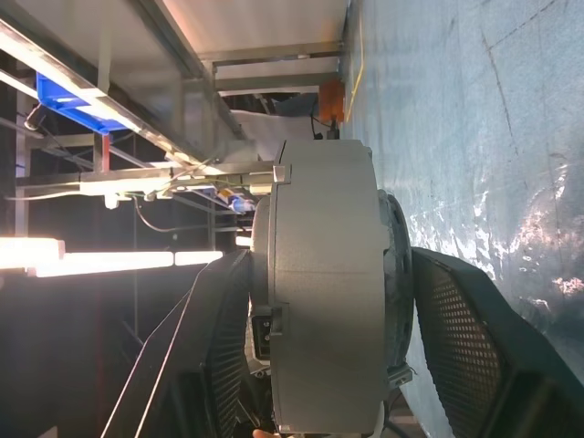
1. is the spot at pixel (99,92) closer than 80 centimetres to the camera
Yes
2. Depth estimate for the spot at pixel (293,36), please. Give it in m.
It's about 0.909 metres away.
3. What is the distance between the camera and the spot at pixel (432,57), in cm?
It's about 25.6 centimetres away.
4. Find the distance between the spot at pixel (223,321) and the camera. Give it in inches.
2.8 inches, roughly.
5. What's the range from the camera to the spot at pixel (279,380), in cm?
Depth: 8.9 centimetres.
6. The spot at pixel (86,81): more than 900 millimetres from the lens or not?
No
